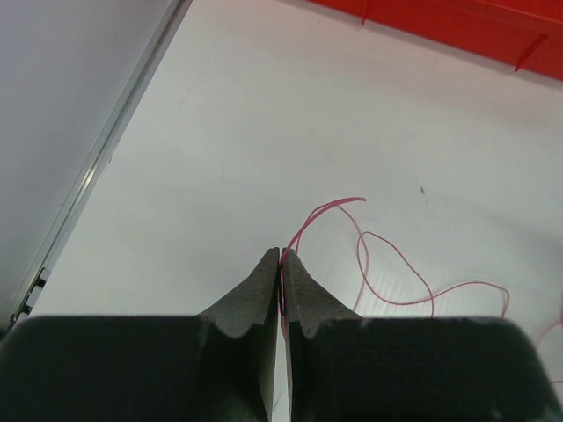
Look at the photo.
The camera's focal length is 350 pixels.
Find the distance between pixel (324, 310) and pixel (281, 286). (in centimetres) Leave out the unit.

3.6

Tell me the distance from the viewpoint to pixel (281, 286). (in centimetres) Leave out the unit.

11.5

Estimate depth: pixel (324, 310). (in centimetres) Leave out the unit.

8.1

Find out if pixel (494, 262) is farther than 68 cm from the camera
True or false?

false

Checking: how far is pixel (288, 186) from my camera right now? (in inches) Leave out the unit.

12.6

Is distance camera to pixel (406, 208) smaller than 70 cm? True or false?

true

